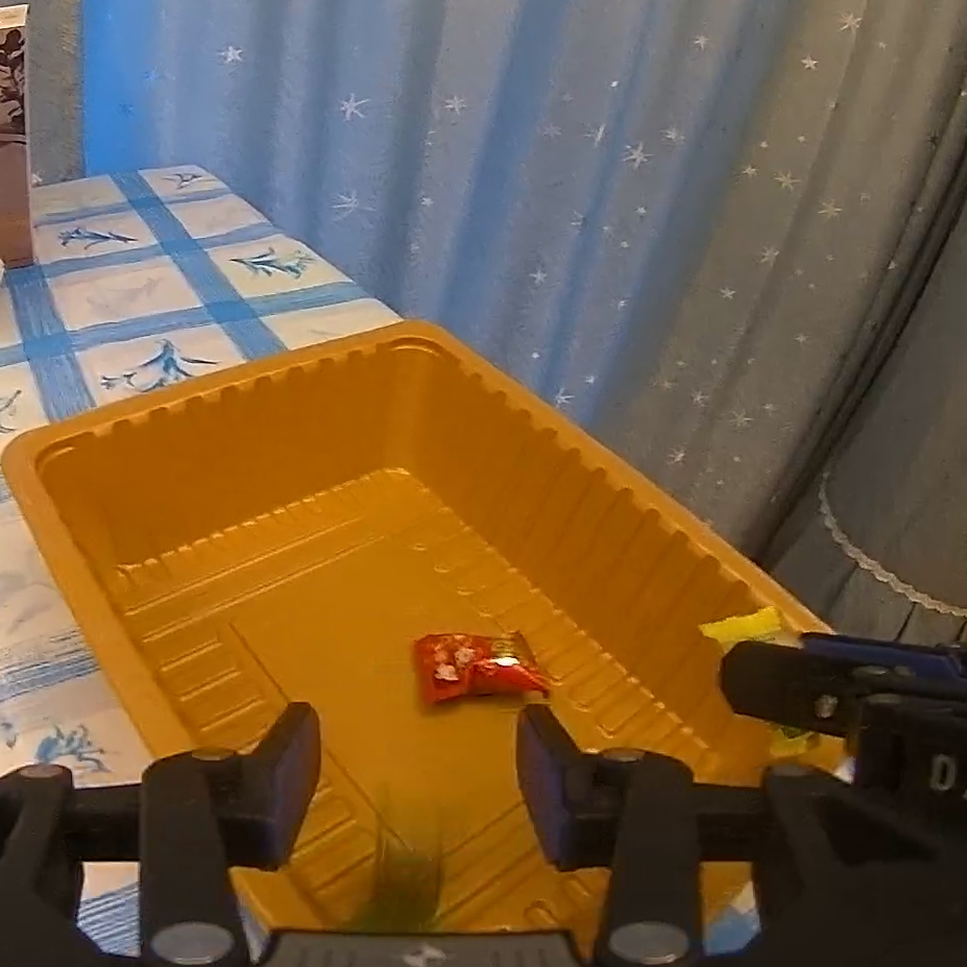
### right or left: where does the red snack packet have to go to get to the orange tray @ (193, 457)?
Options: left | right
left

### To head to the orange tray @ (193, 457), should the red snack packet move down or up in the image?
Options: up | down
up

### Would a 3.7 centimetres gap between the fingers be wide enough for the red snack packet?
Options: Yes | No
Yes

